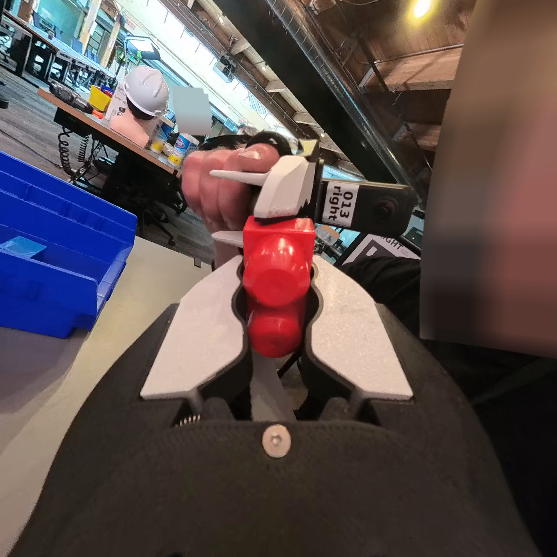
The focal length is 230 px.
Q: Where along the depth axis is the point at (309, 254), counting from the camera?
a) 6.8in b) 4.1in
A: b
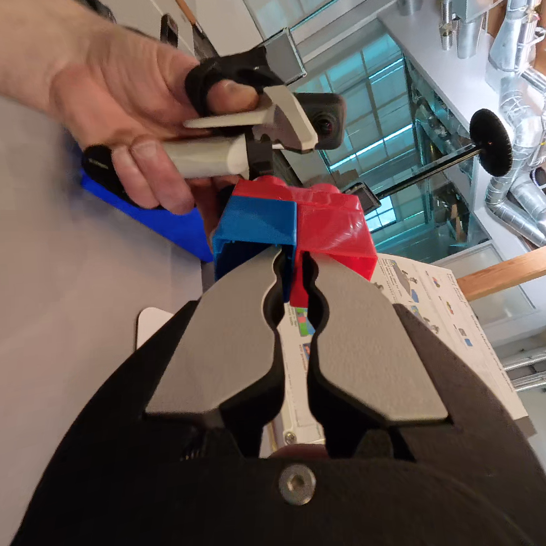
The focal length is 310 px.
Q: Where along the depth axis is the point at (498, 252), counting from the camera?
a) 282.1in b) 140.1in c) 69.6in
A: b
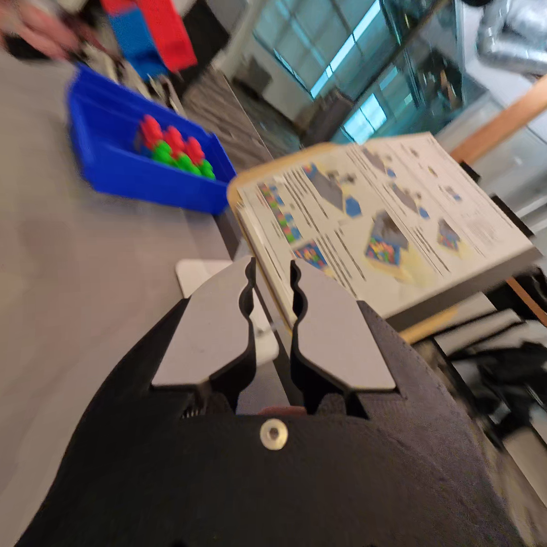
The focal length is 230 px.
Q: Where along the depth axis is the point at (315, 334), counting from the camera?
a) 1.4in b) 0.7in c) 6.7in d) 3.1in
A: d
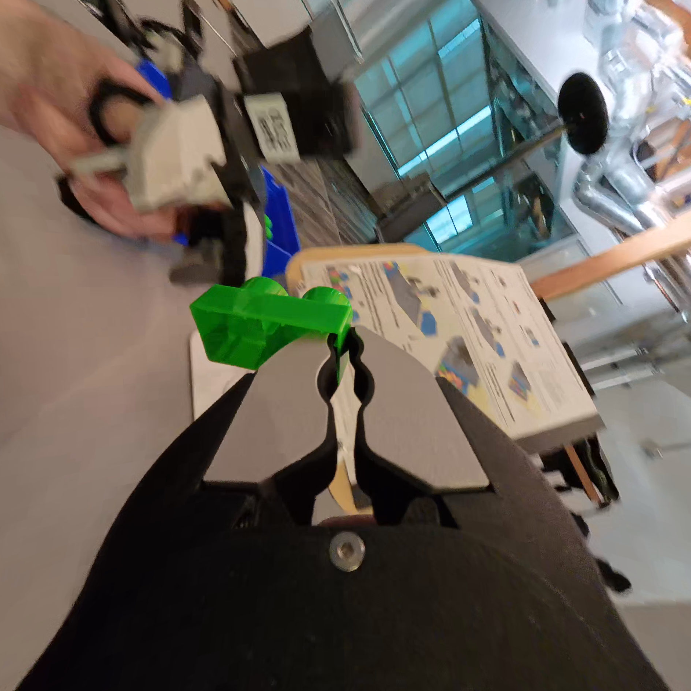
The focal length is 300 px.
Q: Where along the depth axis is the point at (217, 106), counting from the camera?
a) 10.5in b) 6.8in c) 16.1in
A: b
